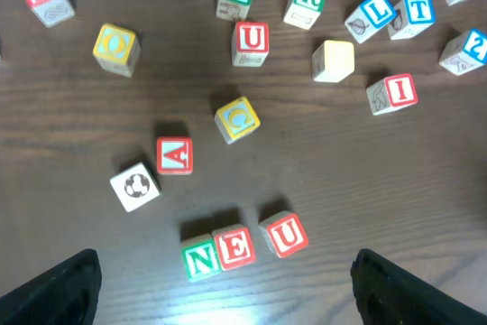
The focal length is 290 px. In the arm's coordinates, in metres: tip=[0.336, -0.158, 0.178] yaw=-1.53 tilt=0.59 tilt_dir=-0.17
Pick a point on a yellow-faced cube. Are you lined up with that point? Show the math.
Yellow-faced cube: pixel (236, 120)
Where the gripper would land: (194, 222)
Offset right in the picture ≈ 0.033 m
Offset up in the picture ≈ 0.090 m
Picture right, in the arm's axes = (cos(yaw), sin(yaw)) = (cos(-1.53), sin(-1.53)) = (0.041, -0.999)
Picture up, in the arm's axes = (-sin(yaw), cos(yaw)) = (0.999, 0.041)
Move = offset right · picture right + offset up · picture up = 0.033 · (0.041, -0.999) + 0.090 · (0.999, 0.041) = (0.091, -0.029) m
Goal = tip + move = (0.336, -0.158) + (0.091, -0.029) = (0.427, -0.187) m
Length of the move = √(0.091² + (-0.029)²) = 0.096 m
Lined up (within 0.02 m)? 0.096 ≥ 0.02, so no
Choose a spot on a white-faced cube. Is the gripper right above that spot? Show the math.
White-faced cube: pixel (467, 52)
Where the gripper would land: (194, 222)
Offset right in the picture ≈ 0.271 m
Offset up in the picture ≈ 0.172 m
Picture right, in the arm's axes = (cos(yaw), sin(yaw)) = (cos(-1.53), sin(-1.53)) = (0.041, -0.999)
Picture up, in the arm's axes = (-sin(yaw), cos(yaw)) = (0.999, 0.041)
Move = offset right · picture right + offset up · picture up = 0.271 · (0.041, -0.999) + 0.172 · (0.999, 0.041) = (0.183, -0.264) m
Goal = tip + move = (0.336, -0.158) + (0.183, -0.264) = (0.519, -0.422) m
Length of the move = √(0.183² + (-0.264)²) = 0.321 m
Lined up (within 0.02 m)? 0.321 ≥ 0.02, so no
